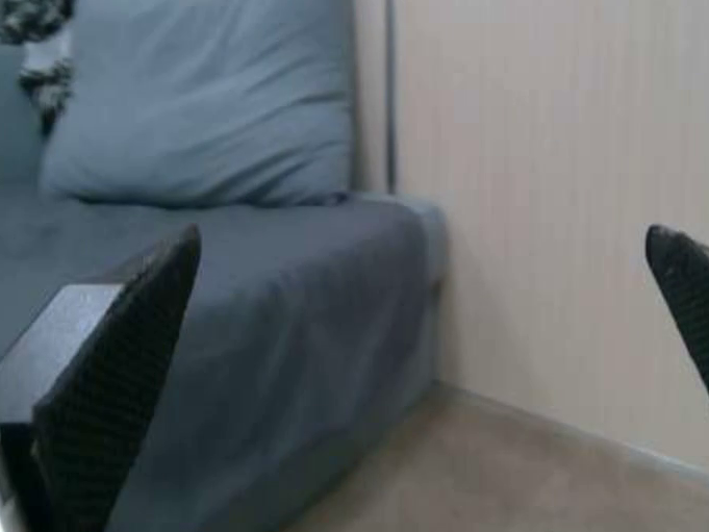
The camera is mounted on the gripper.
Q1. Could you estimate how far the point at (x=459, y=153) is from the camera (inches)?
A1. 37.6 in

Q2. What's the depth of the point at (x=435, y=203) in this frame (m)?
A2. 1.008 m

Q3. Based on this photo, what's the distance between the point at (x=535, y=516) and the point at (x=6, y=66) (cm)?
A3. 163.1 cm

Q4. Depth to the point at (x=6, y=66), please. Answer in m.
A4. 1.486 m

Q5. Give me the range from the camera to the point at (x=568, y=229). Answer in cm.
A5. 84.9 cm

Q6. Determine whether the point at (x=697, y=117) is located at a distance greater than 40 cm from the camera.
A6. Yes

